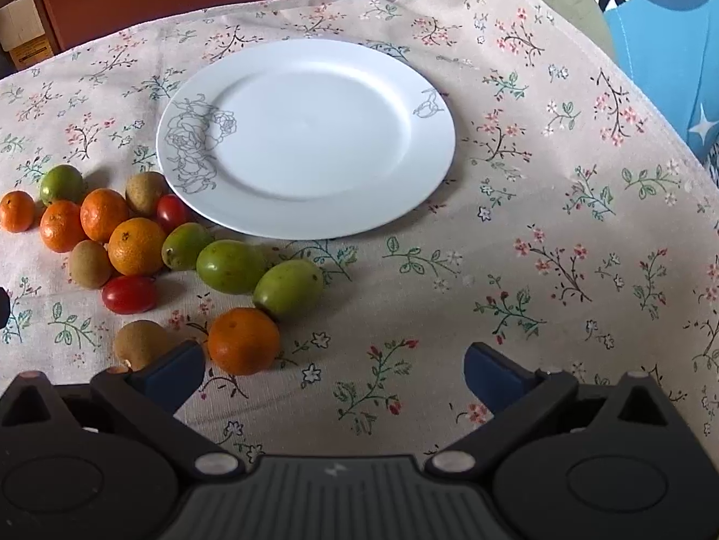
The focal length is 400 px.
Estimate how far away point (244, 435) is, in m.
0.172
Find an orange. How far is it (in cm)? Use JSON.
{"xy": [245, 337], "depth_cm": 17.4}
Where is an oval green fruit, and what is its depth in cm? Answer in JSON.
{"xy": [230, 266], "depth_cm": 19.6}
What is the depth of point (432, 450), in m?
0.171
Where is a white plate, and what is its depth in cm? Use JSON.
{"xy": [290, 139], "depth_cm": 26.9}
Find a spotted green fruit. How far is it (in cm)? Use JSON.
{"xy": [184, 244], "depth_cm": 20.2}
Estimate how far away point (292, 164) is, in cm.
25.6
